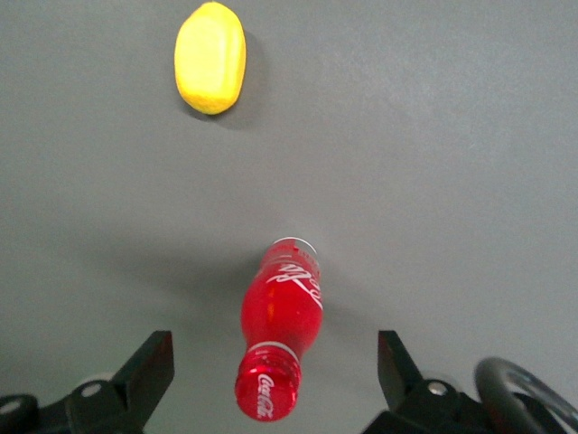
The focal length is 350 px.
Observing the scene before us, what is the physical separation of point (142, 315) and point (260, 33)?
0.912ft

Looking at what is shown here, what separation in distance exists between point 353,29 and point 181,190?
0.665 ft

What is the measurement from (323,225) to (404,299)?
10.4 cm

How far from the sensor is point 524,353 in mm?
331

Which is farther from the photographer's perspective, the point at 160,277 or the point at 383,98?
the point at 160,277

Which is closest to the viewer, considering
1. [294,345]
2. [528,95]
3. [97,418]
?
[97,418]

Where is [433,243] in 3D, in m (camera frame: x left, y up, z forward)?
(-0.128, -0.024, 0.316)

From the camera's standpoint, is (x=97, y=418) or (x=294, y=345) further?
(x=294, y=345)

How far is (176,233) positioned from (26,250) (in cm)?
14.6

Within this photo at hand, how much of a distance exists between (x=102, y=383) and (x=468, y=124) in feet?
1.030

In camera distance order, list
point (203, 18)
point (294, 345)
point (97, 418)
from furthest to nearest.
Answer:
point (203, 18) → point (294, 345) → point (97, 418)

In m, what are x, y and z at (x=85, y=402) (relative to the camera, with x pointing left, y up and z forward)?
(0.055, -0.049, 0.091)

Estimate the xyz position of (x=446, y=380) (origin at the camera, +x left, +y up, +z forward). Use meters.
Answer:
(-0.150, -0.159, 0.337)

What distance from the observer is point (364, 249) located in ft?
1.043

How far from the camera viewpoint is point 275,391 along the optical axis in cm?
12.9

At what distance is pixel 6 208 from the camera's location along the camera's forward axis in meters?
0.319

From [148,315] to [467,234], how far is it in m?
0.307

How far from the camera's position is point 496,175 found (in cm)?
30.5

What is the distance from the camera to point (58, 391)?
34.7 centimetres

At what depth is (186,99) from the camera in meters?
0.274

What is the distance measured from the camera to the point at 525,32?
0.286 m

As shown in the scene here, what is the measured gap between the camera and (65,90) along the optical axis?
301mm

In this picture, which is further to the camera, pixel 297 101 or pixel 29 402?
pixel 297 101
